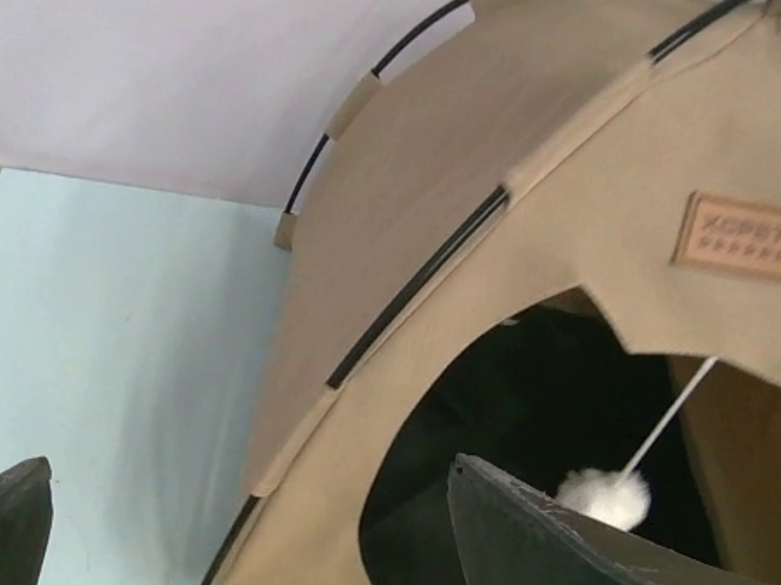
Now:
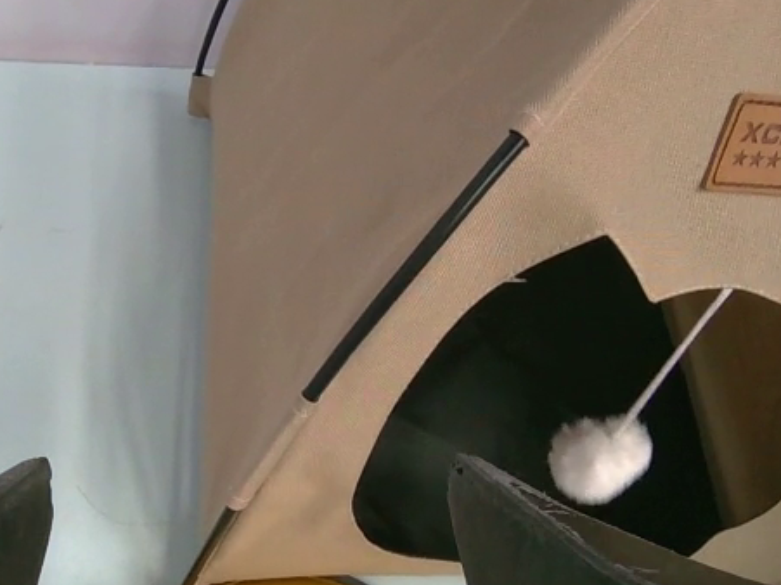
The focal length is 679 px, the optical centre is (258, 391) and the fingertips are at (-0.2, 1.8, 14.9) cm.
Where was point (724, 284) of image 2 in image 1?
[706, 352]
